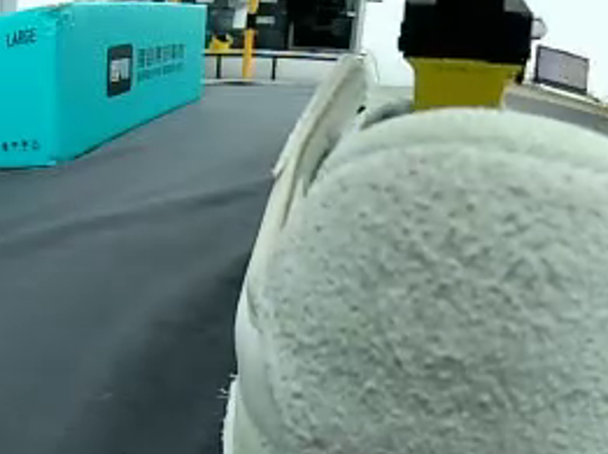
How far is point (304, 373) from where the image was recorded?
0.208ft

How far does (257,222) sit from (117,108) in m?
0.32

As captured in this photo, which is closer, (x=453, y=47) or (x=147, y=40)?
(x=453, y=47)

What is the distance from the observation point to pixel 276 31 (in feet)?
8.81

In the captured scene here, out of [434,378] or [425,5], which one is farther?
[425,5]

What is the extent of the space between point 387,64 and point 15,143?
284.0 cm

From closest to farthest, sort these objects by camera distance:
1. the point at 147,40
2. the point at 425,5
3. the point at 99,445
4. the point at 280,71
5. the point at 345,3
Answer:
the point at 425,5
the point at 99,445
the point at 147,40
the point at 345,3
the point at 280,71

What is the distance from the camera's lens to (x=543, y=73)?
2664 mm

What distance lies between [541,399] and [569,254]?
1.9 cm

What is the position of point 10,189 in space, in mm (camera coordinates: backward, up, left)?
(-379, 45, 260)

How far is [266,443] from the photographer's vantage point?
7.0cm

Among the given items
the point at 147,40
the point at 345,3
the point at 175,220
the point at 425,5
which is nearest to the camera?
the point at 425,5

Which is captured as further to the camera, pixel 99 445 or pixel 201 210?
pixel 201 210

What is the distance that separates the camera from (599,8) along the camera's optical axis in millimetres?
2576

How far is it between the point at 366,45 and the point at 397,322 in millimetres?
3133

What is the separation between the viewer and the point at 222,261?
26.2 cm

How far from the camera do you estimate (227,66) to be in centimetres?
323.6

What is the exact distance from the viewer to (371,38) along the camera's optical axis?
292.8 cm

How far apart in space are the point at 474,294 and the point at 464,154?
17 millimetres

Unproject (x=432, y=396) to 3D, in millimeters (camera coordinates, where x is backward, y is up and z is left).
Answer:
(-57, -21, -16)

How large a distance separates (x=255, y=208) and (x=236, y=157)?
0.438ft

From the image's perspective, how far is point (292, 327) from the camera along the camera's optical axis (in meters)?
0.07

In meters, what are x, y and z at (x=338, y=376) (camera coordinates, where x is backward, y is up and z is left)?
(-0.061, -0.019, -0.004)
